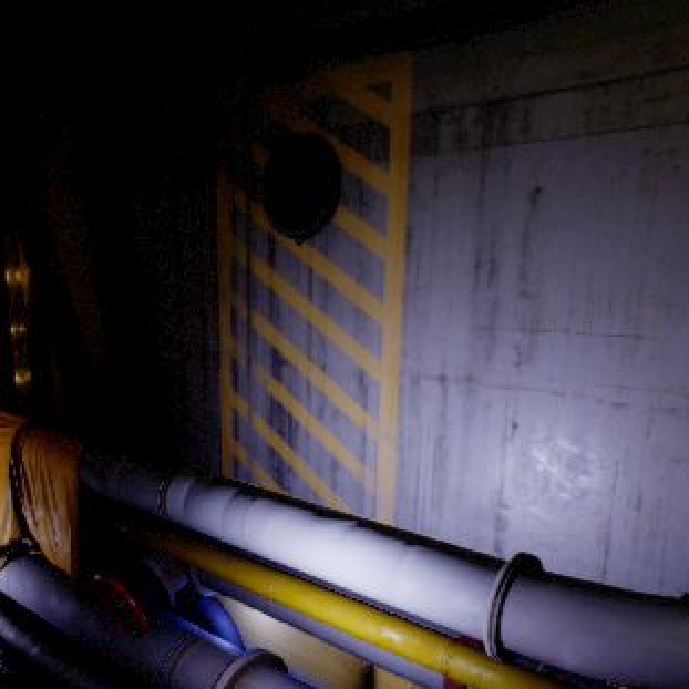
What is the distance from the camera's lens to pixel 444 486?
18.2ft

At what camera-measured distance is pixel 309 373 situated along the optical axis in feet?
20.6

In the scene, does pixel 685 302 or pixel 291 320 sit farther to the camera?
pixel 291 320

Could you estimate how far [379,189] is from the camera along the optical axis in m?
5.72

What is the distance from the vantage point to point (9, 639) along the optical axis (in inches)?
272

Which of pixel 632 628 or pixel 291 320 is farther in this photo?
pixel 291 320

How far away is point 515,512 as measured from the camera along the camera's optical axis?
5.22 meters

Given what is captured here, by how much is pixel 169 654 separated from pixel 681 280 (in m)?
4.93

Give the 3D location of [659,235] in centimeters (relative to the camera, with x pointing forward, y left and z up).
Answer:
(460, -179, 59)

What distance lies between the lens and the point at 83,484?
660 centimetres

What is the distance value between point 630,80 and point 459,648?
351cm

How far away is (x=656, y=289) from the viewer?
4.61 m

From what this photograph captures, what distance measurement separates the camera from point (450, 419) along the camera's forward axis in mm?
5477

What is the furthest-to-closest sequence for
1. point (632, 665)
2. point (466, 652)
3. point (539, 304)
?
point (539, 304)
point (466, 652)
point (632, 665)

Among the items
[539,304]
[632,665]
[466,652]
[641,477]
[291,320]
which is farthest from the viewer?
[291,320]

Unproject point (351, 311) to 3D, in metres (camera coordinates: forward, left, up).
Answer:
(5.97, -0.02, 0.24)

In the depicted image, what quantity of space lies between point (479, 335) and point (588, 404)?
2.88ft

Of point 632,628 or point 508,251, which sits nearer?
point 632,628

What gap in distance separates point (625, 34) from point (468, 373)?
2209 millimetres

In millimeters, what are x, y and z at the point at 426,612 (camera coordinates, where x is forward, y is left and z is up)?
(4280, -491, -1656)

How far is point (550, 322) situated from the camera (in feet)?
16.4

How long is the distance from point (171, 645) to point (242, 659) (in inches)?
33.2

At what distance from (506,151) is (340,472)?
2799mm
